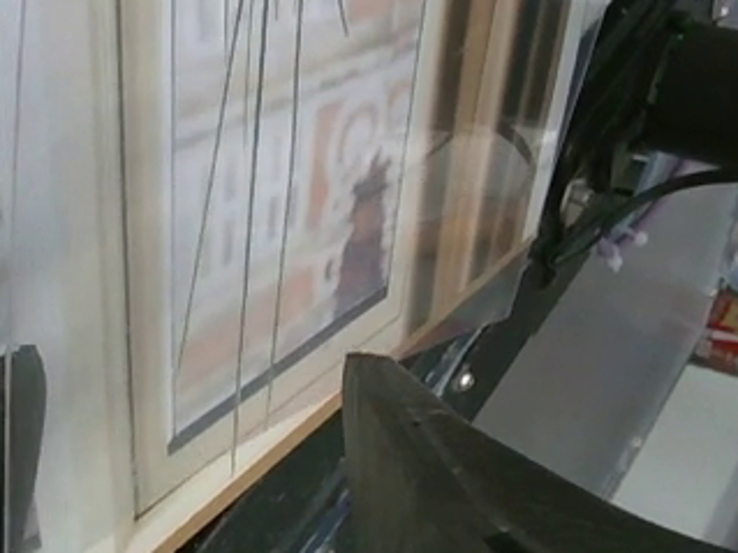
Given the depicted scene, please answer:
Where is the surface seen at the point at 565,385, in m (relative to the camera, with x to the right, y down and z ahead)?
(0.114, 0.064, 0.556)

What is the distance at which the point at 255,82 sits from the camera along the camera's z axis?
0.190m

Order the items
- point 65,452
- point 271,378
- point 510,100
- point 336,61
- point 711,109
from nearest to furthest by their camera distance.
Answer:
point 65,452, point 336,61, point 271,378, point 510,100, point 711,109

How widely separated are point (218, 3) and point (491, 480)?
0.114 meters

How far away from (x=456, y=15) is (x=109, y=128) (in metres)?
0.135

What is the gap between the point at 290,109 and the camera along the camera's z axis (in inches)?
8.08

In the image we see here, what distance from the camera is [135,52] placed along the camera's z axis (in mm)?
156

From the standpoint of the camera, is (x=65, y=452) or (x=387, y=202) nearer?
(x=65, y=452)

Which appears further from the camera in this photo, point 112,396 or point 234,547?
point 234,547

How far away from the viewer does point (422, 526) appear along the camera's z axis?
0.313ft

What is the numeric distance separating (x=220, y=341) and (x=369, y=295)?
7.2cm

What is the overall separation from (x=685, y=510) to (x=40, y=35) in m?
2.571

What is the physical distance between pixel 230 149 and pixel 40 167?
2.05 inches

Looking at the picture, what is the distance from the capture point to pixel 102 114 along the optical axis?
0.507ft

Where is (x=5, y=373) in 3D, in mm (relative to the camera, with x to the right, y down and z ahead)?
(-55, 15, 132)

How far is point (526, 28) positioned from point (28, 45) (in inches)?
8.24

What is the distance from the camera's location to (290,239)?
0.225 metres

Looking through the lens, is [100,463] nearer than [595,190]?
Yes

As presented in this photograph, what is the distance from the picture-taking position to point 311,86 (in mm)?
210

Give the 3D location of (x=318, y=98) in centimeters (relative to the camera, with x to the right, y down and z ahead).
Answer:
(-1.2, -4.2, 21.3)

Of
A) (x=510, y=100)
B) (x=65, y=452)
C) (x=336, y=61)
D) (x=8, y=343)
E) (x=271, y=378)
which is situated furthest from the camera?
(x=510, y=100)

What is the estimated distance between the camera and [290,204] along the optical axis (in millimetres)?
219

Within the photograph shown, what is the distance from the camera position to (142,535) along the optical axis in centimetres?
21.2
